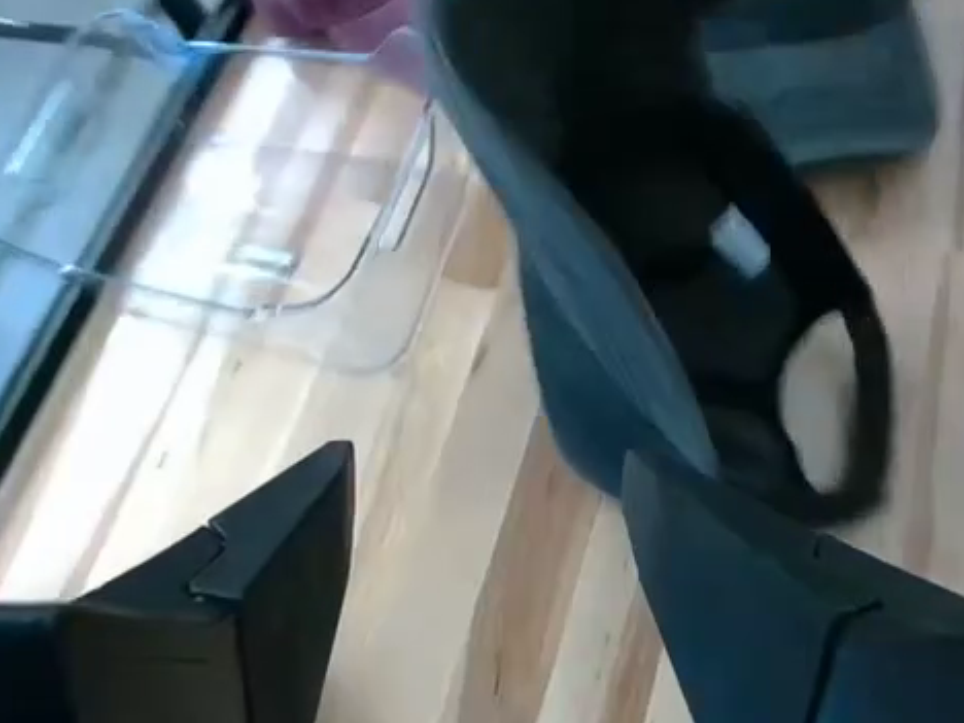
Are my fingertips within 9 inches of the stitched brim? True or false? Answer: False
